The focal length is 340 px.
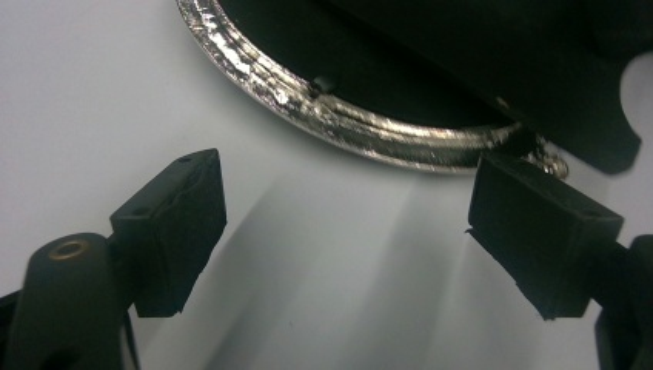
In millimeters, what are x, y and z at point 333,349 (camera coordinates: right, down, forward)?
(2, 47, 96)

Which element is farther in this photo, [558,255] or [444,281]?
[444,281]

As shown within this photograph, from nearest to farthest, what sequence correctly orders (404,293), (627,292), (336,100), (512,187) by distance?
(627,292)
(512,187)
(404,293)
(336,100)

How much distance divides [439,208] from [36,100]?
15.7cm

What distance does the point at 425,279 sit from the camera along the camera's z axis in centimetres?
10.8

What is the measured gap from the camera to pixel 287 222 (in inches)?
4.46

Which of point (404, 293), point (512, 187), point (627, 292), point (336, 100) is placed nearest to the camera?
point (627, 292)

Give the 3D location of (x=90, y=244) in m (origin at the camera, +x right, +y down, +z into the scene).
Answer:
(-0.047, 0.012, 0.066)

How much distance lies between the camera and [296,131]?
0.132m

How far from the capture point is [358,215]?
0.117 metres

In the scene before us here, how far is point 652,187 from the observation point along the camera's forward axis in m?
0.134

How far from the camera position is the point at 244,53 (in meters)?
0.129

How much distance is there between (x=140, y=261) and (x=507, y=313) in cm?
10.5

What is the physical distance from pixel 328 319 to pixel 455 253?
48 millimetres

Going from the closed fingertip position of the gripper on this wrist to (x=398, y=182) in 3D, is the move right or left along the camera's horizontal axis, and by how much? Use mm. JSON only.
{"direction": "right", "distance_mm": 22}

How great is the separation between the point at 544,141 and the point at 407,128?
0.050m

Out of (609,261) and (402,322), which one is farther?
(402,322)

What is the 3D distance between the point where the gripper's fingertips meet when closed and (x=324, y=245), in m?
0.025

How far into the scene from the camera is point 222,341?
9.4 centimetres

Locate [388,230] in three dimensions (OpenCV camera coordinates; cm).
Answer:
(2.1, 1.6, 11.5)

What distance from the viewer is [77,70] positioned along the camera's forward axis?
13.5cm

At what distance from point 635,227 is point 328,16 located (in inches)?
5.72

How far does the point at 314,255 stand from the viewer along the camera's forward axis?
109mm

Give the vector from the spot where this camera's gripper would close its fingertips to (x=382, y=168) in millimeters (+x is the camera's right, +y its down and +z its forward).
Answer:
(17, -2, 20)

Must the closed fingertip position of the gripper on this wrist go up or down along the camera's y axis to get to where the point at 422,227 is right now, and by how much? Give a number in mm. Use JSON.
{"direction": "down", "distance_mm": 19}

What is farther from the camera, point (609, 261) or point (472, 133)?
point (472, 133)
